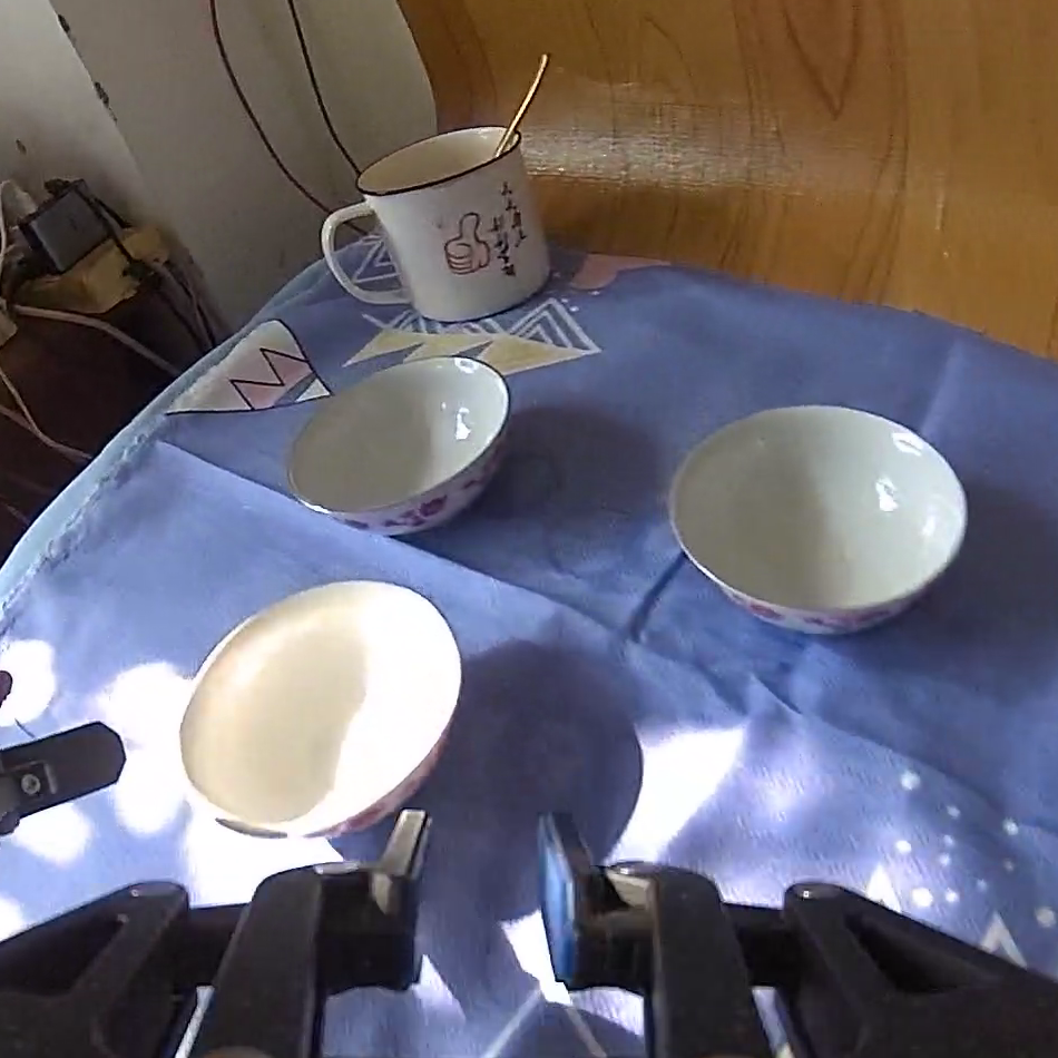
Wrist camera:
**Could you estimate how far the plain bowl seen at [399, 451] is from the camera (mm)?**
It's 329 millimeters away.

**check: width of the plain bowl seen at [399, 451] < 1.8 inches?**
No

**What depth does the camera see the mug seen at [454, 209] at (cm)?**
Around 37.1 centimeters.

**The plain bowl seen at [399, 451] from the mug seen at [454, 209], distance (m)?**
0.143 meters or so.

